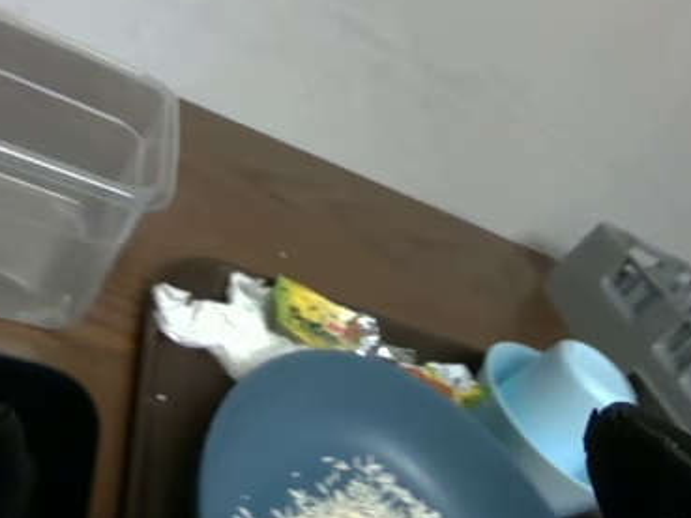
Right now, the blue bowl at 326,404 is twenty-two centimetres from the gripper tips.
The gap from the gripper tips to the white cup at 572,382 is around thirty-two centimetres.
